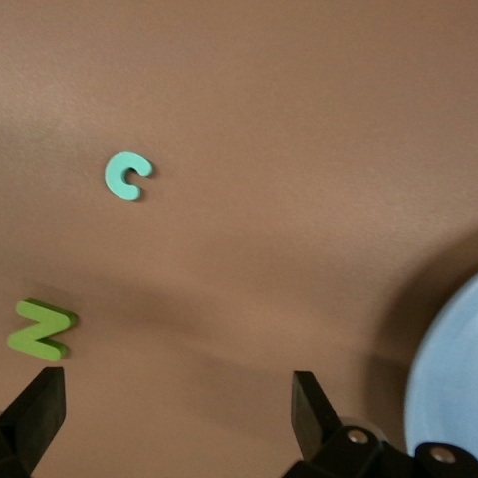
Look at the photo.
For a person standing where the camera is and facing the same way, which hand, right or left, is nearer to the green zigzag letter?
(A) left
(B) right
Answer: A
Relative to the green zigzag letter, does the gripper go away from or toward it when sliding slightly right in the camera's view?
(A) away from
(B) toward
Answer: A
